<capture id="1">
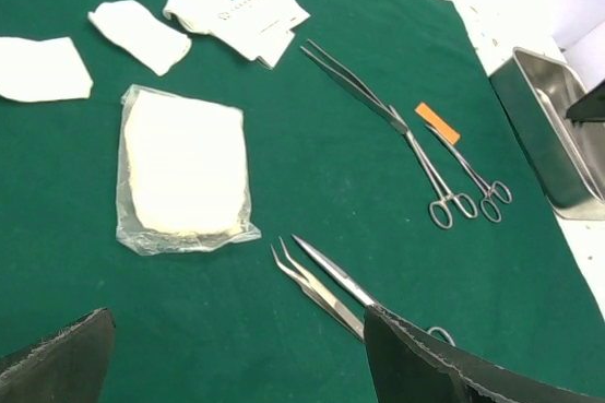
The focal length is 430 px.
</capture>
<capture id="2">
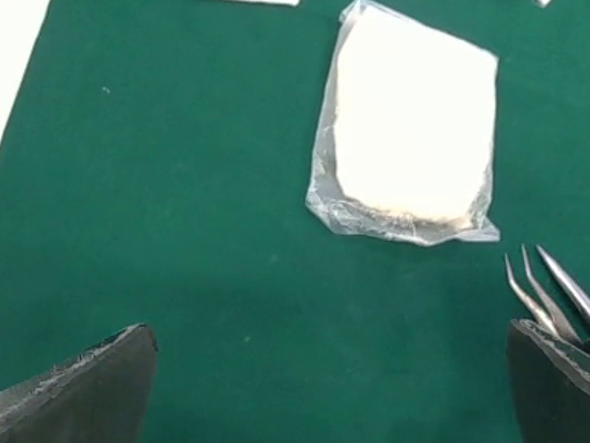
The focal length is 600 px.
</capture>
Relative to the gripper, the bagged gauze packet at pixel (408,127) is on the right.
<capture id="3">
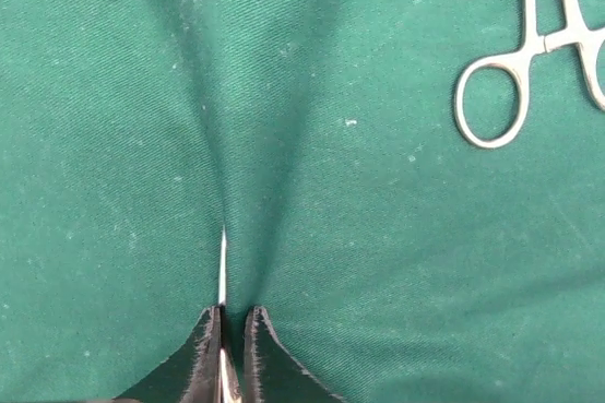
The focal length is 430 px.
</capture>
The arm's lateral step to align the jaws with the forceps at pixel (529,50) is 9 cm to the right.
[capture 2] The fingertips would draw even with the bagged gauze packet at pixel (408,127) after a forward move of 14 cm.
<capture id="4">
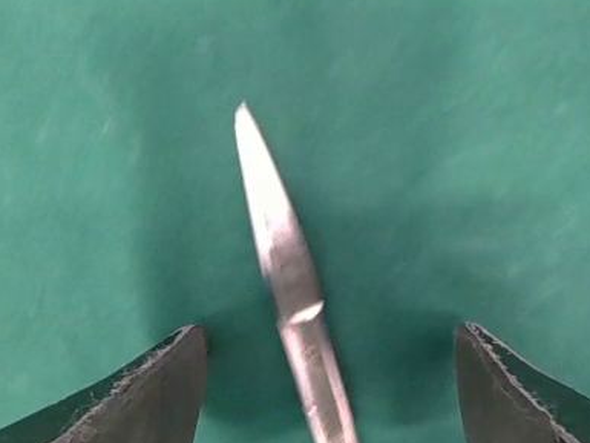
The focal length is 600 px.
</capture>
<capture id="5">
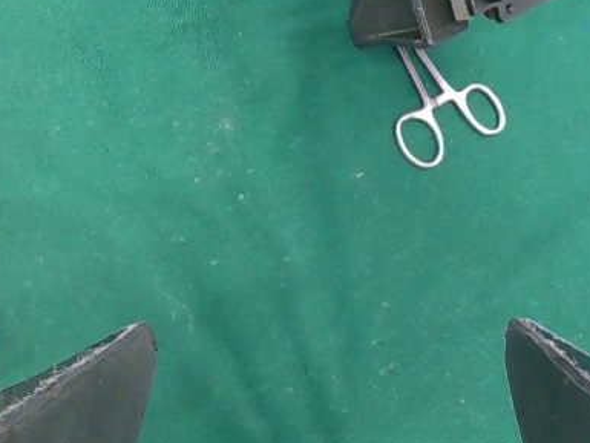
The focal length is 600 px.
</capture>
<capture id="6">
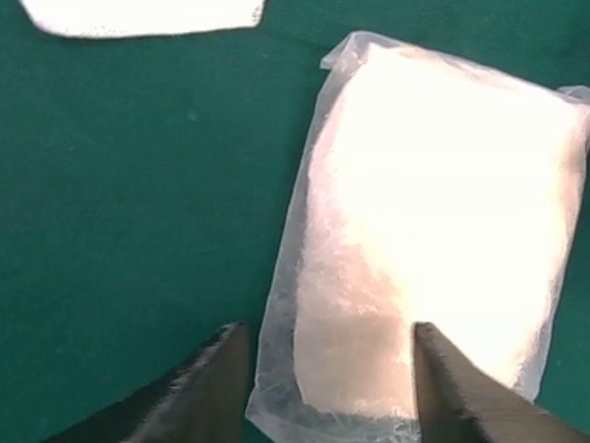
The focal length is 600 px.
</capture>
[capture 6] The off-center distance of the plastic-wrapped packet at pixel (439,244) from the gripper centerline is 3 cm to the right.
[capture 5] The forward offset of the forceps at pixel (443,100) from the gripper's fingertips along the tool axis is 17 cm.
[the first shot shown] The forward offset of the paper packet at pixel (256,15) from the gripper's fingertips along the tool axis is 34 cm.
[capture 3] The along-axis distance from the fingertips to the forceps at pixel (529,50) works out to 5 cm.
